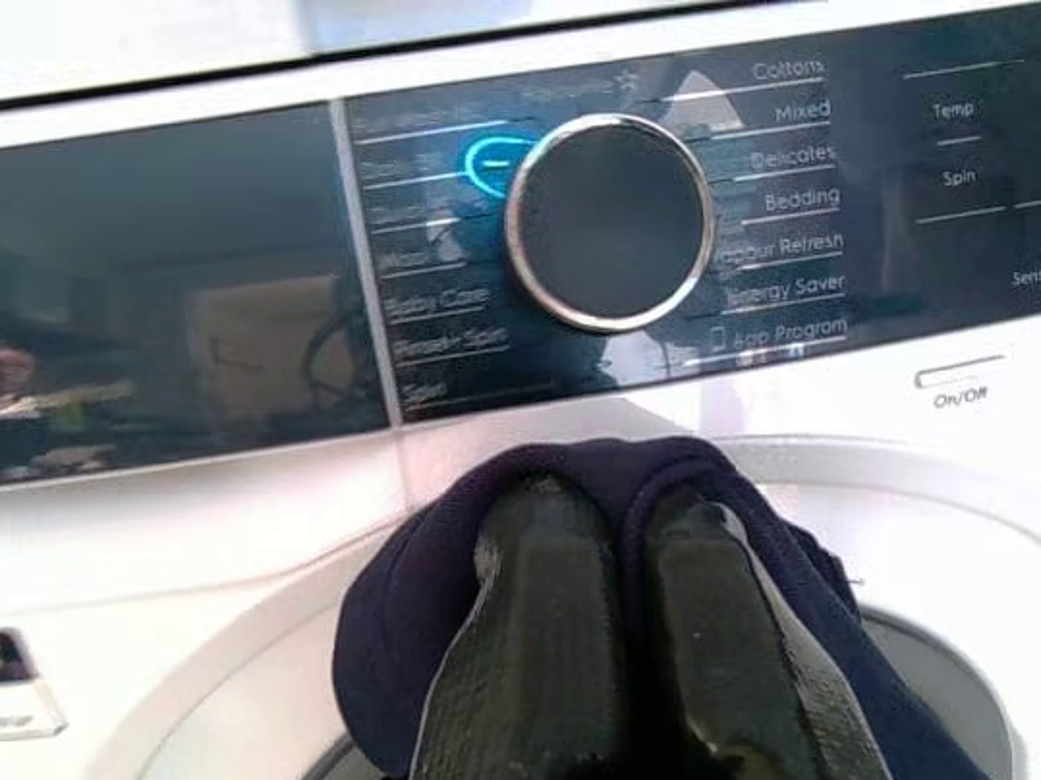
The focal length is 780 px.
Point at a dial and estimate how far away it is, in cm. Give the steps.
Location: (609, 221)
Opposite edges: (609, 114), (609, 333)
Size in the image = 333 - 114 = 219 px
Actual size ≈ 5.4 cm
Depth = focal length × actual size / size in the image = 780 × 5.4 / 219 = 19.2 cm
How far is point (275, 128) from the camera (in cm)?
19.1
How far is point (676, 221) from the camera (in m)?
0.20
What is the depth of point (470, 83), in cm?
19.6
